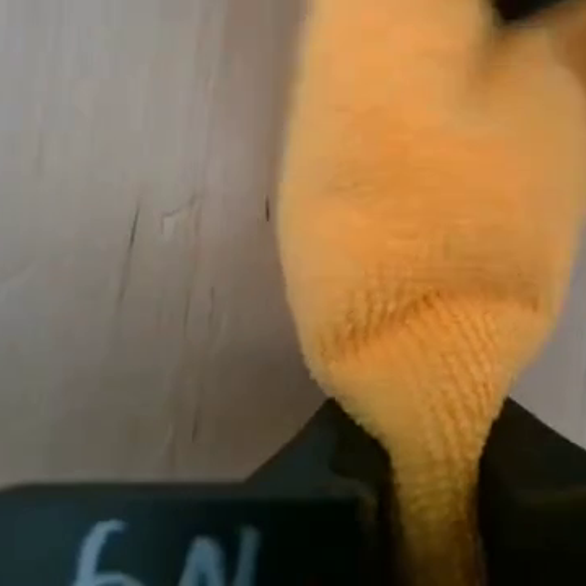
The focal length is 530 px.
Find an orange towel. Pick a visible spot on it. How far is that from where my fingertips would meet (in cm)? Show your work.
Where the fingertips would meet: at (411, 378), depth: about 10.9 cm
Orange towel: at (446, 148), depth: about 8.2 cm
Forward = object depth - fingertip depth = 8.2 - 10.9 = -2.7 cm
Right of the fingertips: about 0.3 cm
Down from the fingertips: about -4.0 cm
Total distance = sqrt(forward^2 + right^2 + down^2) = sqrt((-2.7)^2 + 0.3^2 + (-4.0)^2) = 4.8 cm
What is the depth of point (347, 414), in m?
0.076
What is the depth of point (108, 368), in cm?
8.1
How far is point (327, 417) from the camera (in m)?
0.076
